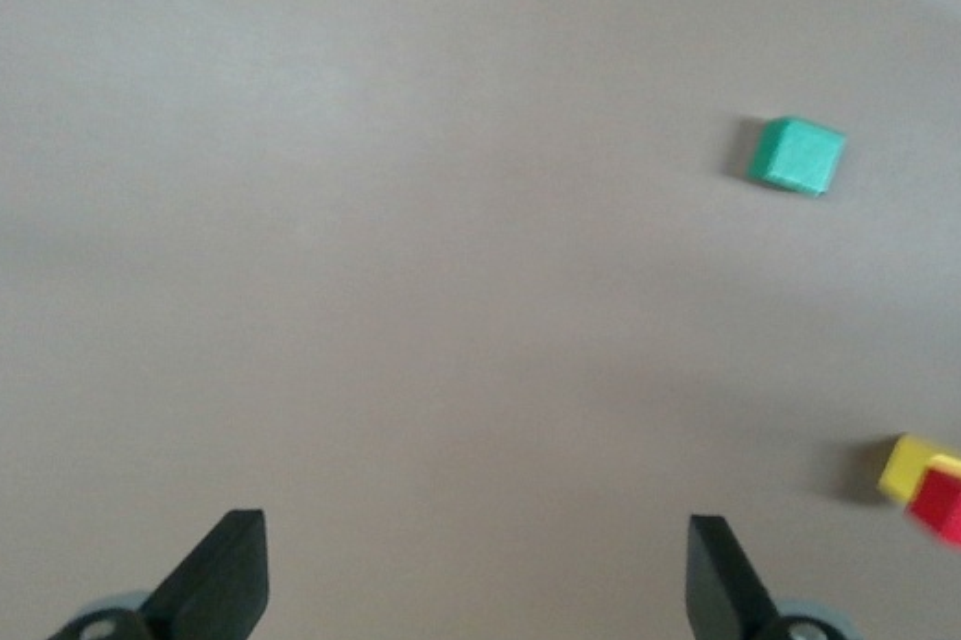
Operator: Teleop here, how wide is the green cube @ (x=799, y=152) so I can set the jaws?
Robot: 0.061 metres
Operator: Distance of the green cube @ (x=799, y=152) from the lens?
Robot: 0.555 metres
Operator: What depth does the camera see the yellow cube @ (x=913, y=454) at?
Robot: 0.624 metres
